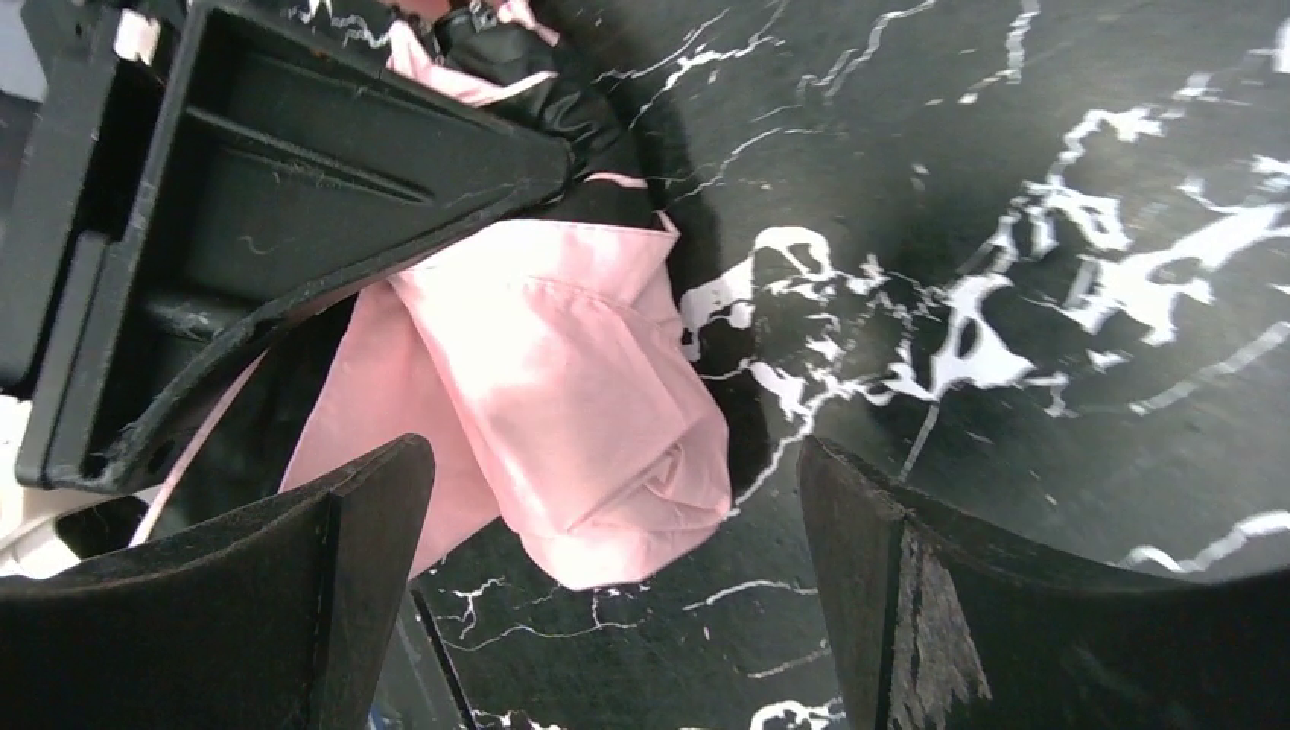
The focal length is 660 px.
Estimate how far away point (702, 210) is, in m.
0.189
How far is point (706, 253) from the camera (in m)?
0.191
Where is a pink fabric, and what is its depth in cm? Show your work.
Position in the image: (508, 356)
Opposite edges: (315, 409), (712, 401)
Apparent span = √((712 − 315)² + (409 − 401)²) = 397 px
True span ≈ 9.5 cm
Distance from the camera = focal length × true span ÷ apparent span = 660 × 9.5 ÷ 397 = 15.8 cm
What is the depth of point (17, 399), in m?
0.123
